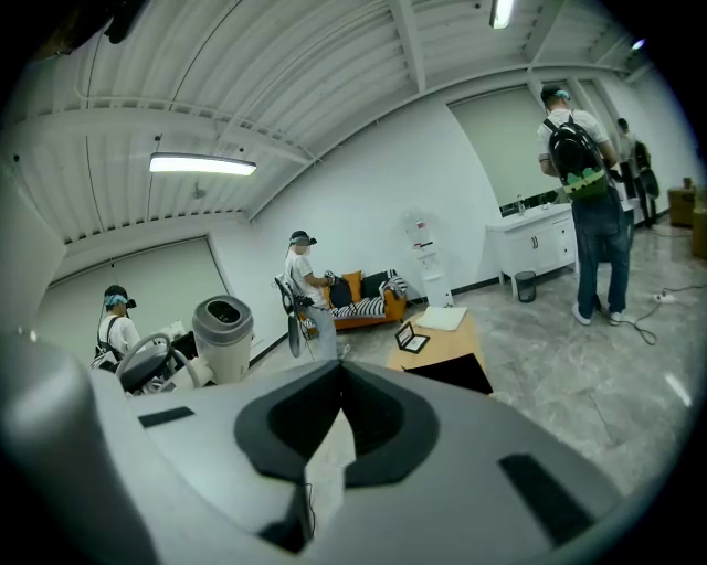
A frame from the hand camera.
Q1. When you look at this photo, can you tell me which of the two, the bag @ <456, 373> or the hair dryer @ <223, 331>, is positioned farther away from the camera that took it? Reply in plain English.
A1. From the camera's viewpoint, the farther of the bag @ <456, 373> and the hair dryer @ <223, 331> is the bag.

Q2. When you look at this photo, can you tell me which of the two, the surface at <494, 278> or the surface at <255, 178>, is positioned farther away from the camera that took it? Reply in plain English.
A2. From the camera's viewpoint, the farther of the surface at <494, 278> and the surface at <255, 178> is the surface at <255, 178>.

Q3. When you look at this photo, can you tell me which of the two, the surface at <339, 166> or the surface at <482, 241>, is positioned farther away from the camera that took it? Reply in plain English.
A3. From the camera's viewpoint, the farther of the surface at <339, 166> and the surface at <482, 241> is the surface at <339, 166>.

Q4. Quick one: depth of the surface at <257, 355>, in m? A rough figure will do. Reply in plain English.
A4. Looking through the camera, the surface at <257, 355> is about 2.7 m away.

Q5. Is the surface at <227, 274> less than 6 m from the camera? Write 1 for yes and 0 for no.
A5. 1

Q6. Say the depth of the surface at <314, 182>. [m] A rough figure will do. Reply in plain English.
A6. The distance between the lens and the surface at <314, 182> is 2.4 m.

